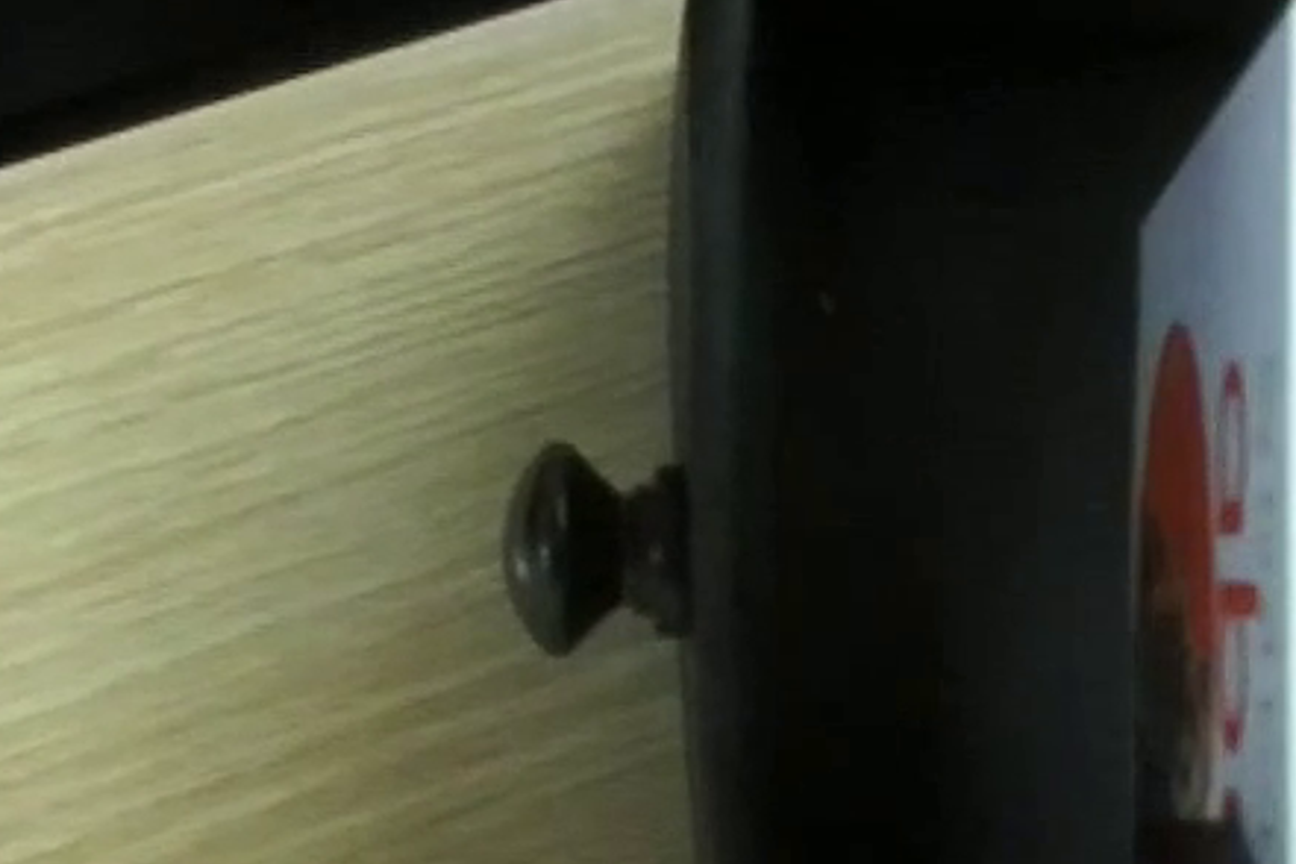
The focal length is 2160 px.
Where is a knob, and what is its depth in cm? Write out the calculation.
Location: (565, 551)
Opposite edges: (593, 465), (593, 633)
Apparent size = 633 − 465 = 168 px
Actual size ≈ 1.8 cm
Depth = focal length × actual size ÷ apparent size = 2160 × 1.8 ÷ 168 = 23.1 cm
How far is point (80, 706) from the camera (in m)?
0.270
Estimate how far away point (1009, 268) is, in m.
0.276
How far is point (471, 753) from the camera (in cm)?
27.5
